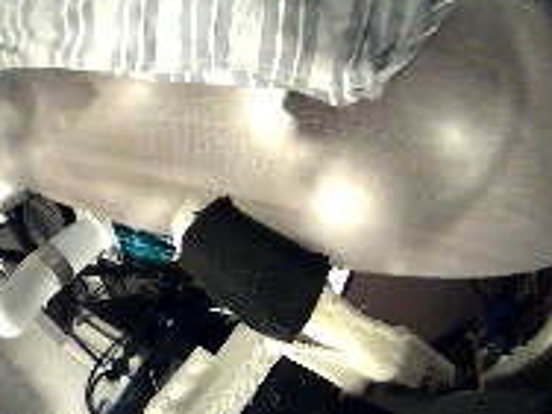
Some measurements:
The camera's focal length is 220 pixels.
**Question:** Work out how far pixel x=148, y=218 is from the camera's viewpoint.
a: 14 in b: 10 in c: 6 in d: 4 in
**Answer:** b

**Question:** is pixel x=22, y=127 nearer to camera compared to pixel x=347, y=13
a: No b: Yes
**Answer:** a

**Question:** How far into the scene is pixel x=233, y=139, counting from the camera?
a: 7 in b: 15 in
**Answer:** a

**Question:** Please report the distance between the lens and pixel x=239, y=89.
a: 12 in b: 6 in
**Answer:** b

